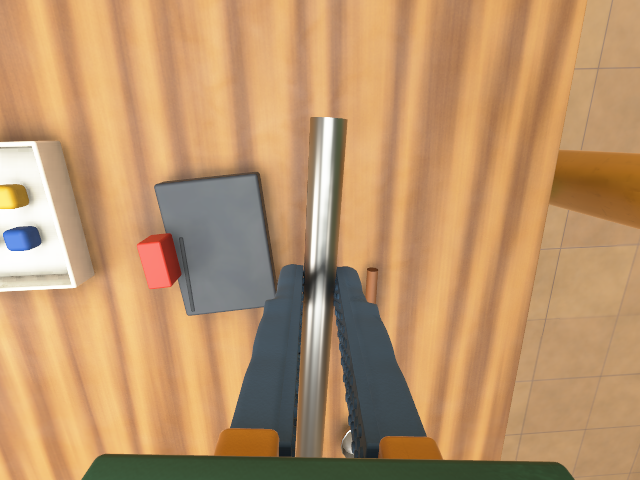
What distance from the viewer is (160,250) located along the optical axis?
0.883 feet

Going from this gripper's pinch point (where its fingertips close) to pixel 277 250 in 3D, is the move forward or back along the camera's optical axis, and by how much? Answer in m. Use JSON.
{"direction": "forward", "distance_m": 0.157}

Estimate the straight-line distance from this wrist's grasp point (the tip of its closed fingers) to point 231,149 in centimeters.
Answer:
18.1

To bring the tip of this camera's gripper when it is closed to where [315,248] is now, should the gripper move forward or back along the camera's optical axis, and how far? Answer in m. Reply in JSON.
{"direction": "back", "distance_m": 0.021}

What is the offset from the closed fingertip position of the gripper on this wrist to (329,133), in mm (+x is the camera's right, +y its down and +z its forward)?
(5, -64, -37)

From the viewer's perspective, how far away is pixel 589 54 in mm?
1008

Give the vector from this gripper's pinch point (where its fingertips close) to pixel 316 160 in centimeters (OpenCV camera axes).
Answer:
(-0.1, -5.4, -3.2)

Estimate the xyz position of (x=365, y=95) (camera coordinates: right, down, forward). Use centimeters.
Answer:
(4.0, -12.7, 28.5)

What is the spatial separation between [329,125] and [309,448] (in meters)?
0.172

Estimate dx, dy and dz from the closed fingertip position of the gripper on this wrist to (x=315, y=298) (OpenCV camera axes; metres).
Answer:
(-0.001, 0.007, -0.013)

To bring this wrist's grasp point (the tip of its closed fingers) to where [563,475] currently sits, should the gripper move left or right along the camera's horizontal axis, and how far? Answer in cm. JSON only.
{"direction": "right", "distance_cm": 4.2}

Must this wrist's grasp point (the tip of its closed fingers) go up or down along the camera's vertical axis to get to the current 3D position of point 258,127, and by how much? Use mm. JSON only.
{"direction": "up", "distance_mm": 121}

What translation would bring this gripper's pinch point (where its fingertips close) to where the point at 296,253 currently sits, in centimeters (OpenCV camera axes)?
(-2.3, -0.7, 16.0)

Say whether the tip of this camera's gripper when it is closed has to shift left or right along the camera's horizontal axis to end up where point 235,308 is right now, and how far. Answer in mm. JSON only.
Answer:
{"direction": "left", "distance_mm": 82}

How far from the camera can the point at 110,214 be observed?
0.999 feet

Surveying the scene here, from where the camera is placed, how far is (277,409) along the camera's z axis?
7.7cm

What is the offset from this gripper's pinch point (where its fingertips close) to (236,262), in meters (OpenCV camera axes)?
(-0.077, 0.000, 0.136)

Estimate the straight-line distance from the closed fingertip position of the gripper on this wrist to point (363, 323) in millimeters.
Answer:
56
